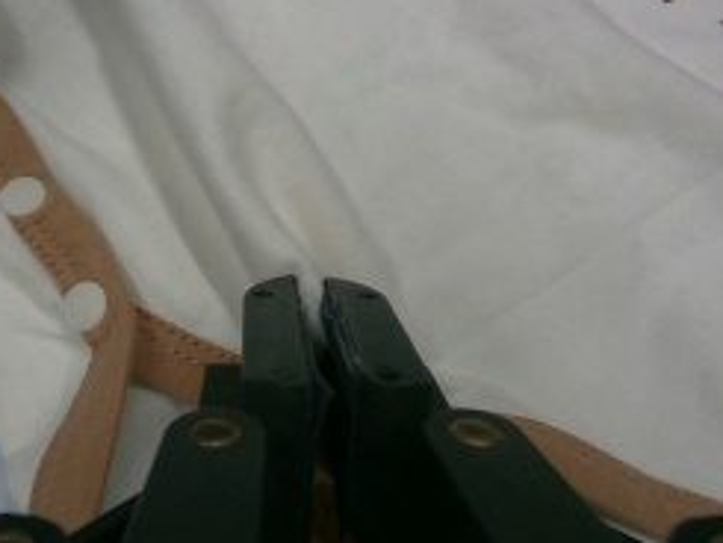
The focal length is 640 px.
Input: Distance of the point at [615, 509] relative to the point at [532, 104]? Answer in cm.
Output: 8.6cm
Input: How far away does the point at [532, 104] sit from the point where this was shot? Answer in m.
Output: 0.145m
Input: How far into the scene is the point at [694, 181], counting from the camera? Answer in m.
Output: 0.140m
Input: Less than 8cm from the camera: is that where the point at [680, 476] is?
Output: no
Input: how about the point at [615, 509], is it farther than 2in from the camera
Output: yes
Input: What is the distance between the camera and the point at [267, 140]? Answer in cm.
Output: 12.6cm
